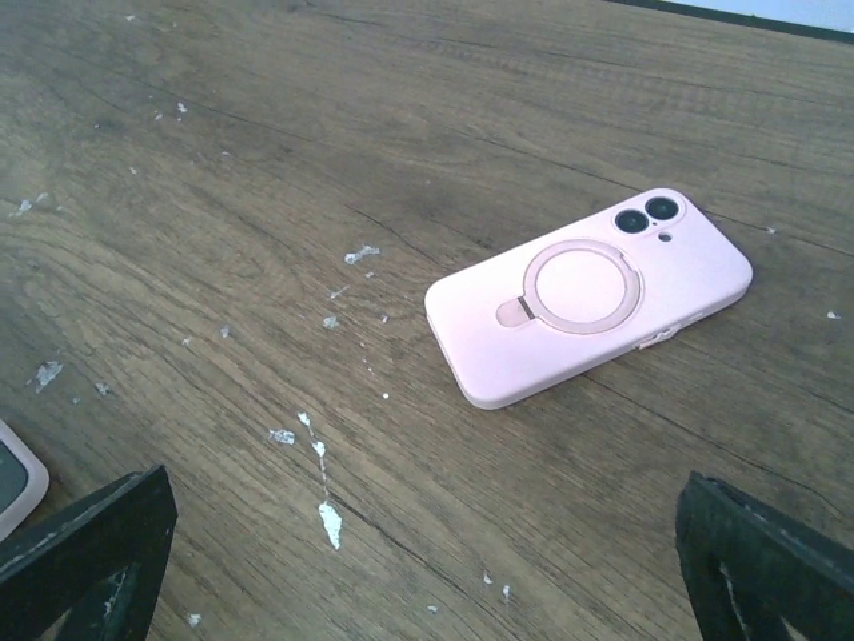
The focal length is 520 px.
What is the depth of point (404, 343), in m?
0.28
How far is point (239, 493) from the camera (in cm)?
24.9
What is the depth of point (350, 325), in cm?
28.6
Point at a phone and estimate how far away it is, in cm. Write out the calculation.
Pixel: (603, 287)
Edges: (444, 355), (724, 236)
Apparent span = √((724 - 444)² + (355 - 236)²) = 304 px
Real span ≈ 15.3 cm
Depth = focal length × real span / apparent span = 520 × 15.3 / 304 = 26.2 cm
